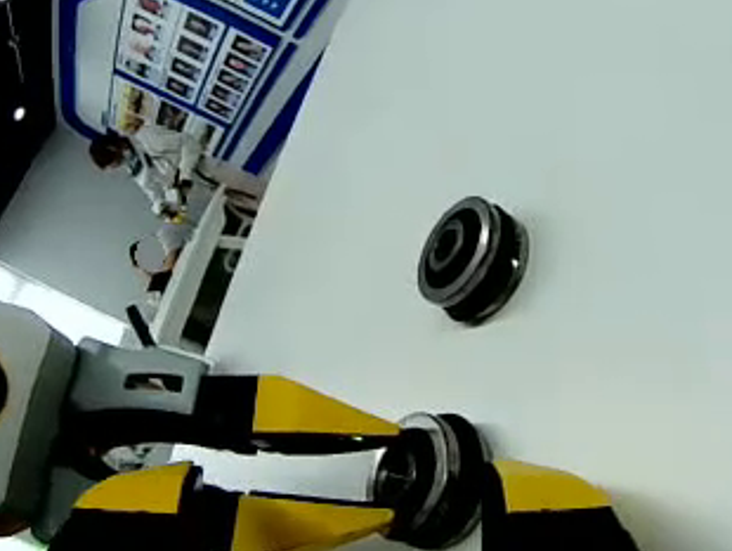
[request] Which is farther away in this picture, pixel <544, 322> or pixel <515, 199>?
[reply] pixel <515, 199>
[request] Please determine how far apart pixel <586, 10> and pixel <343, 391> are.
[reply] 21.5cm
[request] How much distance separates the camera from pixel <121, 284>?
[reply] 382.3cm
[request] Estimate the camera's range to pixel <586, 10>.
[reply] 18.3cm
